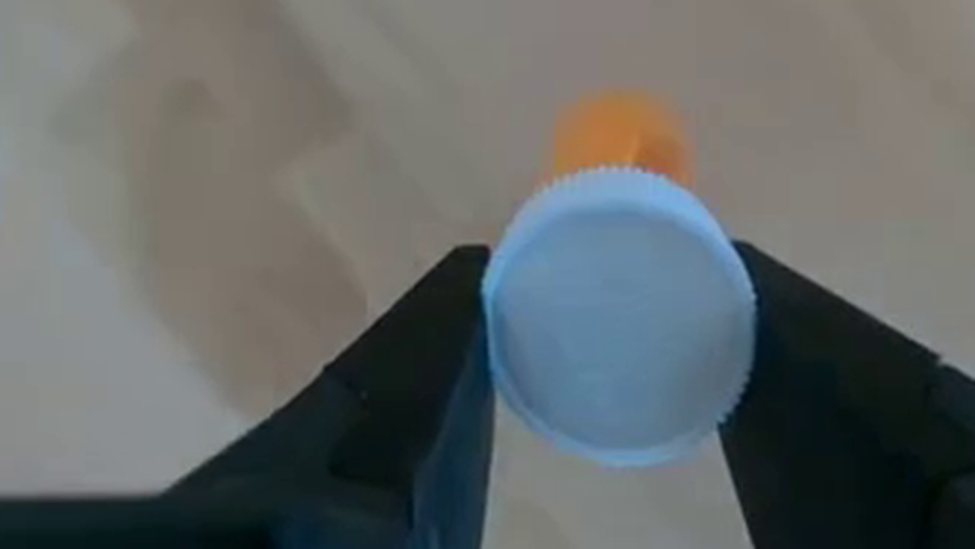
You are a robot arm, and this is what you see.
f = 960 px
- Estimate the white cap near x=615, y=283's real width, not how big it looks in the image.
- 0.025 m
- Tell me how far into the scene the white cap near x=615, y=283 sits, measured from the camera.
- 0.083 m
